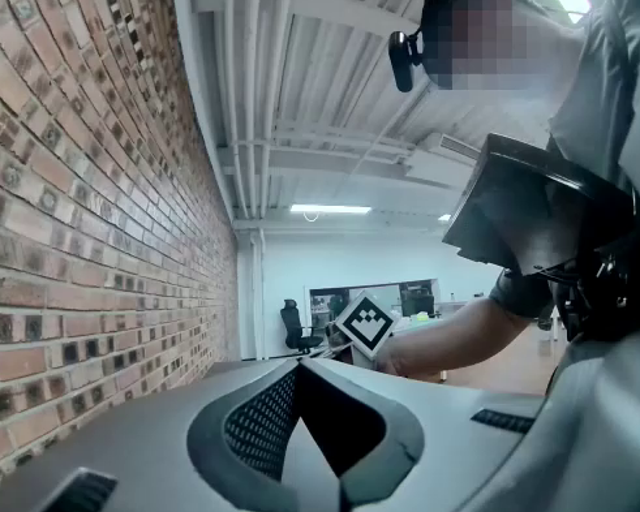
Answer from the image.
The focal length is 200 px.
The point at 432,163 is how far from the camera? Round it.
2.3 m
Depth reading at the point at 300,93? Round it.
1.6 m
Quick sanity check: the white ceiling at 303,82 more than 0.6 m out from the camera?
Yes
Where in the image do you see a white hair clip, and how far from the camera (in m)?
Not found
